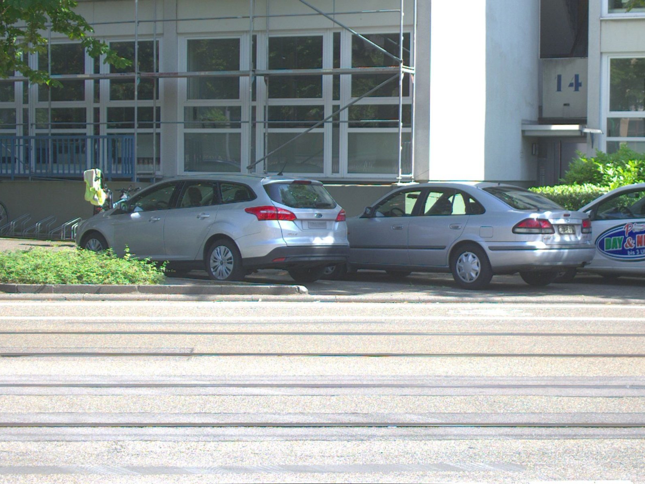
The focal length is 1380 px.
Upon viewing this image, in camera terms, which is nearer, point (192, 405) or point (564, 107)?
point (192, 405)

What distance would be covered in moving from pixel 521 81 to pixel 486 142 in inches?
114

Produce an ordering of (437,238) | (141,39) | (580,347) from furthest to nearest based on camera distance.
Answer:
(141,39), (437,238), (580,347)

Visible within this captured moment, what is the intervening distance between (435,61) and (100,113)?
37.2ft

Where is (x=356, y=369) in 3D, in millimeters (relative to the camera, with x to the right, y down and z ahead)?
(252, 952, 10395)

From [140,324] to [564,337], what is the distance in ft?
13.5

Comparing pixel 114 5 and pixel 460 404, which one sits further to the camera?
pixel 114 5

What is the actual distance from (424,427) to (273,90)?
65.1ft

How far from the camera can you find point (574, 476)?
721cm

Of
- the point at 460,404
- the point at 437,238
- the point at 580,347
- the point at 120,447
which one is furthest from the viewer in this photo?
the point at 437,238

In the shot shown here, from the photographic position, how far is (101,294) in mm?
16622

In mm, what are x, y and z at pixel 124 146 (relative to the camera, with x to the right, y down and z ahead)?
(-3921, -1882, 27304)

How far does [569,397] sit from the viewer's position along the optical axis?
9461 mm

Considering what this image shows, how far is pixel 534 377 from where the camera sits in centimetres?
1029

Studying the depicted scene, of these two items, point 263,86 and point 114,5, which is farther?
point 114,5

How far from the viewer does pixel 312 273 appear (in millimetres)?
19143

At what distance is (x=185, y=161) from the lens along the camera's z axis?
28.4 m

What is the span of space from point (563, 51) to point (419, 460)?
30963mm

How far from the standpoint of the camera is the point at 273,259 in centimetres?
1772

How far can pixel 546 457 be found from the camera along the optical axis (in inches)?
296

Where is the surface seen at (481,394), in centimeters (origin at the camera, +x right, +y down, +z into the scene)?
(109, 104, 948)

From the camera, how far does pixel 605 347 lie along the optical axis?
12.1m

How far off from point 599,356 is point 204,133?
58.3ft
